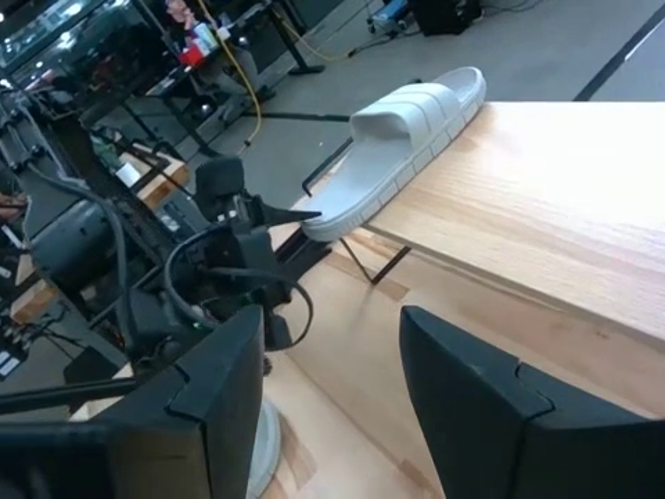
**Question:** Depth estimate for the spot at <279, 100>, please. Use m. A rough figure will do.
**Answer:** 4.62 m

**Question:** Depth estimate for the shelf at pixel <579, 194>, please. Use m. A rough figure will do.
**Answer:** 0.34 m

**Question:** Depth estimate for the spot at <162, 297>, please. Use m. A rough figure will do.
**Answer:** 0.33 m

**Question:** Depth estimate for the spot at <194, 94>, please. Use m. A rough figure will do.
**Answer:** 4.50 m

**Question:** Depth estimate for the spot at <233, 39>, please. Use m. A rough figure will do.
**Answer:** 4.44 m

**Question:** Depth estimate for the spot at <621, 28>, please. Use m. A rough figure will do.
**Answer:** 2.32 m

